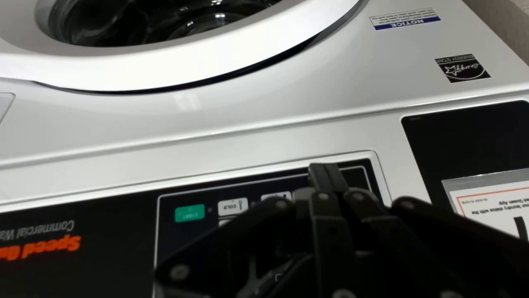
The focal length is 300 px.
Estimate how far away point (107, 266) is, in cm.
22.0
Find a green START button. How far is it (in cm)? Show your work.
Location: (190, 212)
Endpoints: (174, 215), (204, 210)
Apparent size = sqrt((204 - 174)^2 + (215 - 210)^2) = 30 px
Physical size: about 2.4 cm
Distance = focal length * physical size / apparent size = 300 * 2.4 / 30 = 24.0 cm
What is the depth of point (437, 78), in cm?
28.7
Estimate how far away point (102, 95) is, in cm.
32.9
